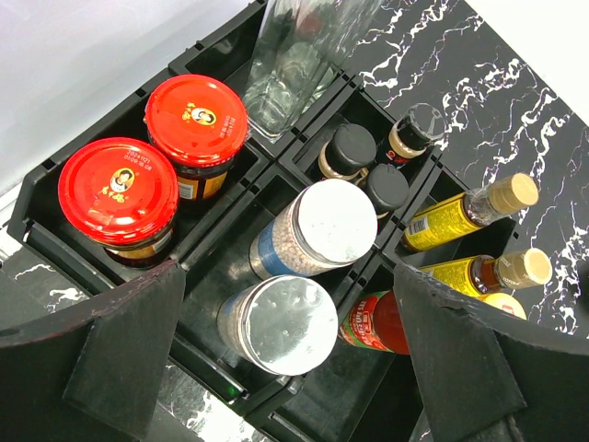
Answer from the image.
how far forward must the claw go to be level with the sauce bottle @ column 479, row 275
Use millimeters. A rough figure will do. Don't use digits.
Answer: Eighty-two millimetres
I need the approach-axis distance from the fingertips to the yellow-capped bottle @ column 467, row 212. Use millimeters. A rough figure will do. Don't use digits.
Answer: One hundred thirty-eight millimetres
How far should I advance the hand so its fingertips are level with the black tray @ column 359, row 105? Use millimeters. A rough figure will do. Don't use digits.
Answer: Two hundred ninety-three millimetres
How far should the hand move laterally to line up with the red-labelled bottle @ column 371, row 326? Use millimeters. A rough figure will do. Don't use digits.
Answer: Sixty-five millimetres right
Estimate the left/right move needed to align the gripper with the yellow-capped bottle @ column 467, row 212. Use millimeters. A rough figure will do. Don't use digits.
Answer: One hundred fifty-six millimetres right
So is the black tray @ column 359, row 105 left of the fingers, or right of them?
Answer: Right
